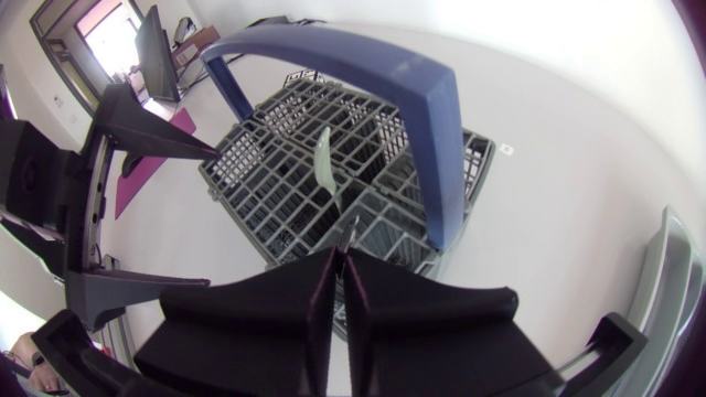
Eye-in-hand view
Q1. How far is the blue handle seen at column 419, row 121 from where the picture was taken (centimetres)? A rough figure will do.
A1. 6 cm

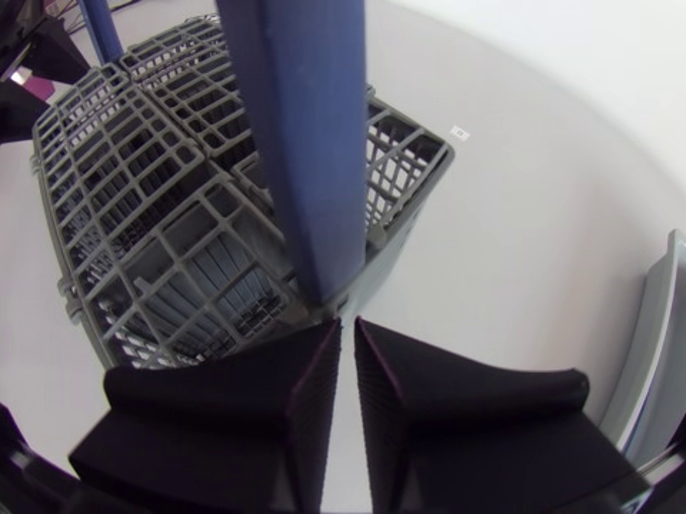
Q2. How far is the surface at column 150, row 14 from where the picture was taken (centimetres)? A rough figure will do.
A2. 46 cm

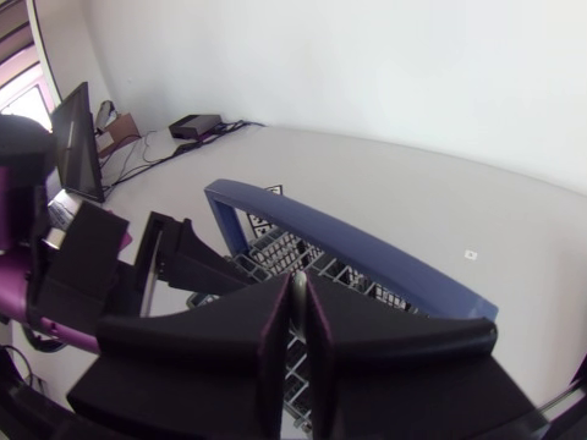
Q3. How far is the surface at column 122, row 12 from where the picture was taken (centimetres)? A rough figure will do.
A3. 101 cm

